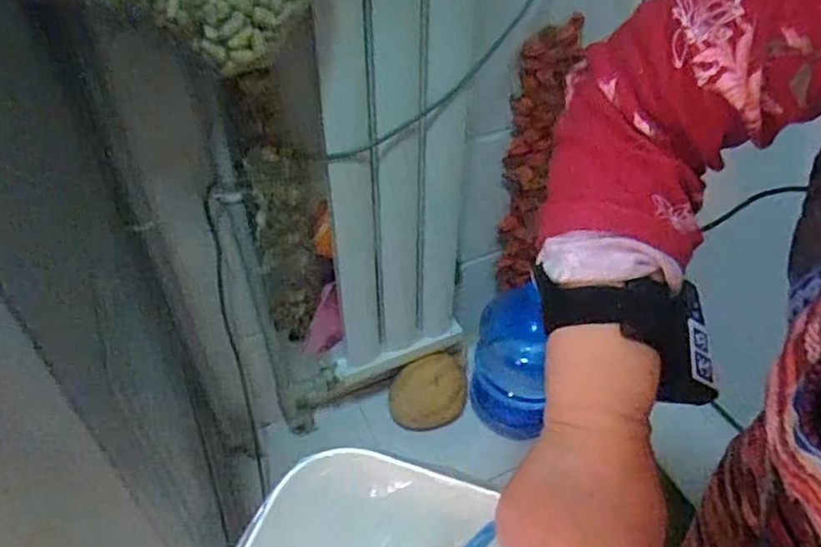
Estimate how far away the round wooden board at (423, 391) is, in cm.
128.4
